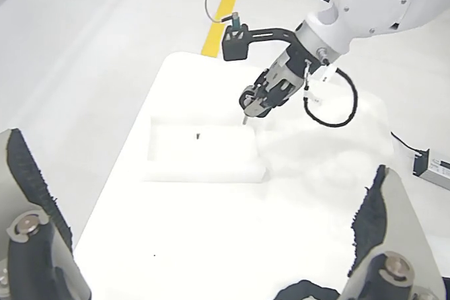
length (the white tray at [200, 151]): 246 millimetres.
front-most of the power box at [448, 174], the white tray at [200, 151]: The white tray.
